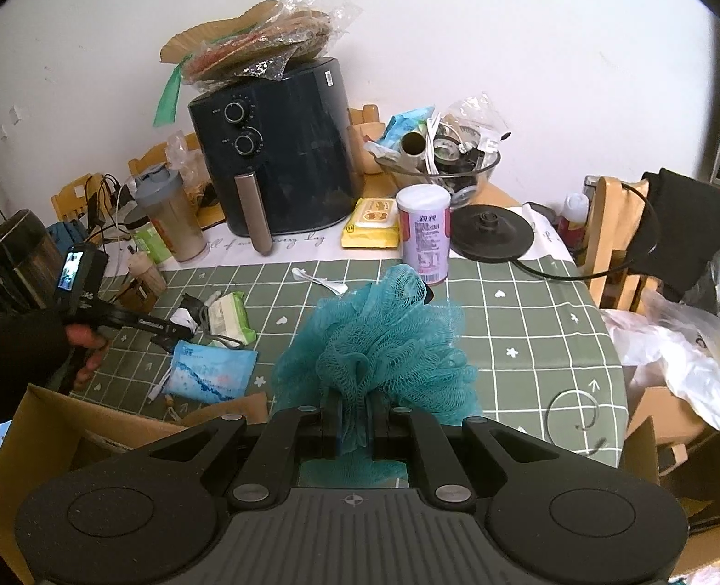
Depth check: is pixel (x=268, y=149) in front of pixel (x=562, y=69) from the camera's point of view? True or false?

True.

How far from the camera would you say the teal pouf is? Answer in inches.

Approximately 5in.

